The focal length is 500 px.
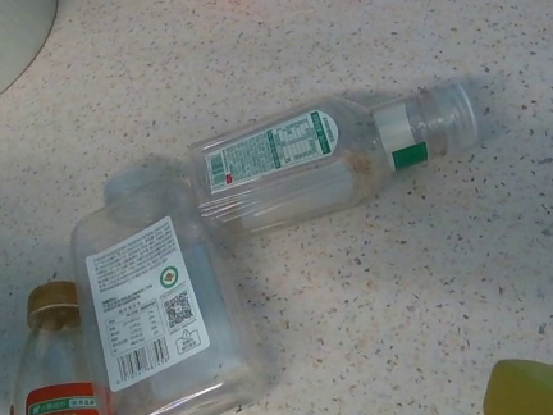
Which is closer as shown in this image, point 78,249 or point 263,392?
point 263,392

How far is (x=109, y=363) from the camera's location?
0.853 feet

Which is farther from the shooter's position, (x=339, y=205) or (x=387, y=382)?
(x=339, y=205)

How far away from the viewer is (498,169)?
0.997ft

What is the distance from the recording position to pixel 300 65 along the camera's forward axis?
1.249 feet

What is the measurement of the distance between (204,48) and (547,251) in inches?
11.60

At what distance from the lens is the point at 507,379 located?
0.09 metres

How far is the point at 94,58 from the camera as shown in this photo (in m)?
0.46

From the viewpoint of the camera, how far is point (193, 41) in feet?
1.40

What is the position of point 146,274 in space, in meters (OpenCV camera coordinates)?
(-0.074, 0.038, 0.281)

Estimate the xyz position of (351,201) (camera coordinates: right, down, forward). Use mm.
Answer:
(44, -3, 303)

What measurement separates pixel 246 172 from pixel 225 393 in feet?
0.39

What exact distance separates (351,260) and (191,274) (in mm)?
97

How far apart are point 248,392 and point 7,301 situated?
219 mm

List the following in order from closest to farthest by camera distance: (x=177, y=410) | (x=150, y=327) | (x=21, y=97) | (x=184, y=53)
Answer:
(x=177, y=410)
(x=150, y=327)
(x=184, y=53)
(x=21, y=97)

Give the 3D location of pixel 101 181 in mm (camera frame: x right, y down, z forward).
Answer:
(-139, -21, 388)

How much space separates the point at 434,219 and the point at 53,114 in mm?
339

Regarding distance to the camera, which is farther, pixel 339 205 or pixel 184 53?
pixel 184 53

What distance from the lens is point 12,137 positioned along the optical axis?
443 mm

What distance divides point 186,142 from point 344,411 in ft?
0.72

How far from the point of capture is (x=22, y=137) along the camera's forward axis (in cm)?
43.8

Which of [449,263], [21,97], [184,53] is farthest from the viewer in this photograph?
[21,97]

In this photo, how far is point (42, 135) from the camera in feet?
1.42
